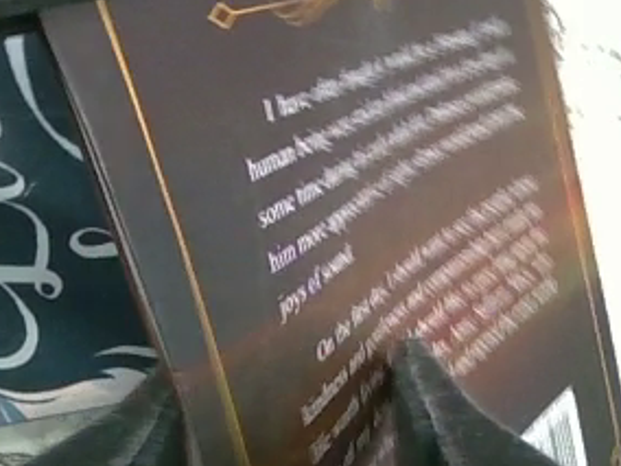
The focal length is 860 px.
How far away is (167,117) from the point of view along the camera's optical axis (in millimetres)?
105

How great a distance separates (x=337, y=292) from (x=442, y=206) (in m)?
0.036

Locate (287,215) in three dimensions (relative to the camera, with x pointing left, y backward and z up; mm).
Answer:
(3, -123, 2)

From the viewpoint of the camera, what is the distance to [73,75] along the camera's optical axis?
92 mm

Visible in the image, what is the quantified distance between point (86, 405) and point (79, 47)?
0.101 metres

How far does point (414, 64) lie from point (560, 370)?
8.3 centimetres

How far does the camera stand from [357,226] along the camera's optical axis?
136 mm

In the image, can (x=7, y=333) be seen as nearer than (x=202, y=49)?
No

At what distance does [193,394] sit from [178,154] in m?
0.030

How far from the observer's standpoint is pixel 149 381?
0.122 meters

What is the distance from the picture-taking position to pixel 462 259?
162 millimetres

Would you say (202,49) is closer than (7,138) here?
Yes

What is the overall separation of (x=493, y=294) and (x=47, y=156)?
0.095 metres

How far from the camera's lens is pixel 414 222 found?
15.0 cm

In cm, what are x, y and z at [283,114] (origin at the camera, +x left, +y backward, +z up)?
(0.4, -12.4, 1.7)

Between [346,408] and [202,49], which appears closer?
[202,49]

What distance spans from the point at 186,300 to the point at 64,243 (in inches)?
3.16

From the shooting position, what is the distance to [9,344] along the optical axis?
0.567 ft

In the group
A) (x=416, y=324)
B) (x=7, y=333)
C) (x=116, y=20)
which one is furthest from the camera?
(x=7, y=333)

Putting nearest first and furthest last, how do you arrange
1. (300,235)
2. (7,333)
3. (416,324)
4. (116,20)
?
1. (116,20)
2. (300,235)
3. (416,324)
4. (7,333)

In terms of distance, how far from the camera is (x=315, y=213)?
128 mm

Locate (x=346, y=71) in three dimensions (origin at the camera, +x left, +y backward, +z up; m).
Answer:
(-0.006, -0.137, 0.026)

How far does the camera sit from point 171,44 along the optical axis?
0.347 feet
